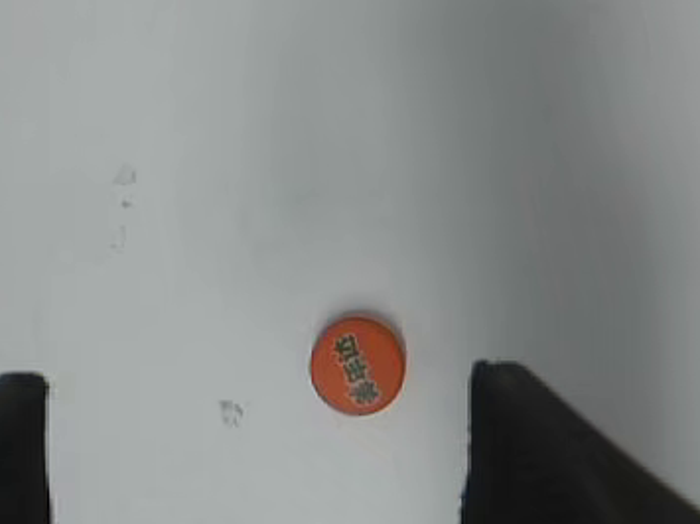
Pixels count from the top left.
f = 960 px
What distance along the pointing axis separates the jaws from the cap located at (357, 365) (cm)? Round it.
15 cm

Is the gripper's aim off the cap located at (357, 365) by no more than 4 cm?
no

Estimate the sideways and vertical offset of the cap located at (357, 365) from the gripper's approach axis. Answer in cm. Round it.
right 3 cm / down 8 cm

